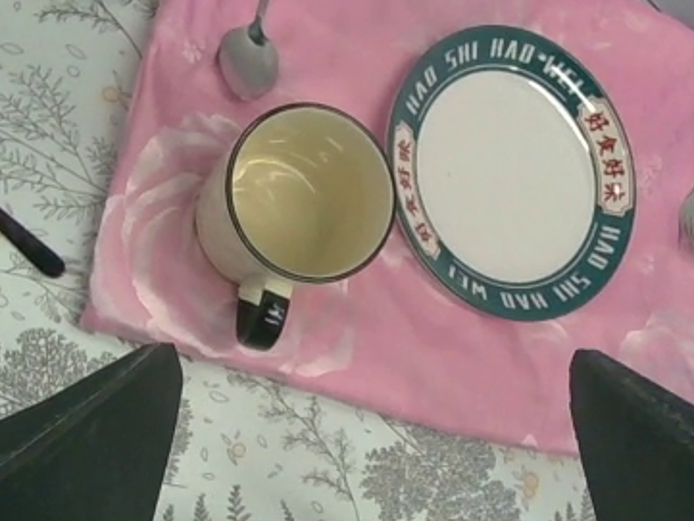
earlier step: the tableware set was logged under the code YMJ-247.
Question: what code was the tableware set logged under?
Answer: it was logged under YMJ-247.

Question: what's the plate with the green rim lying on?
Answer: a pink cloth

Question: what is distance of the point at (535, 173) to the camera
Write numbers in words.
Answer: five hundred twenty-one millimetres

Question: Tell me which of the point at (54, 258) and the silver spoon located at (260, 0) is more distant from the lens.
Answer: the silver spoon located at (260, 0)

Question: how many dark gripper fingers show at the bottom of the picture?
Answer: there are two gripper fingers.

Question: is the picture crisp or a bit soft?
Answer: a bit soft

